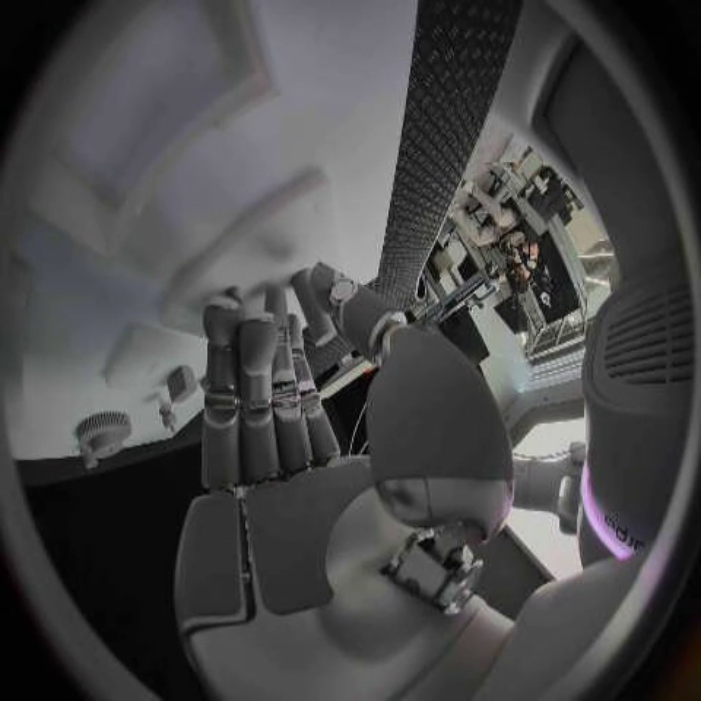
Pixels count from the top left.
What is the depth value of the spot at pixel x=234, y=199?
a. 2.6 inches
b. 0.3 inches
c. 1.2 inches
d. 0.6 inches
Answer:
a.
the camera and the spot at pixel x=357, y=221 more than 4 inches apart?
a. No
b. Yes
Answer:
b.
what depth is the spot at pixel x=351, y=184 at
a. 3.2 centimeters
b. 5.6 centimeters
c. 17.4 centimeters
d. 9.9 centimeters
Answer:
d.
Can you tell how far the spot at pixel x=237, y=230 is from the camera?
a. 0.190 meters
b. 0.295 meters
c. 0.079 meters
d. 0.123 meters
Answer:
c.
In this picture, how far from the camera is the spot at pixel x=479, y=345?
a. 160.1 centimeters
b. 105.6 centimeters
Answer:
b.
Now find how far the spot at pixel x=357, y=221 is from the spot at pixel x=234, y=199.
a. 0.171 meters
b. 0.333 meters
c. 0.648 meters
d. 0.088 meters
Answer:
d.
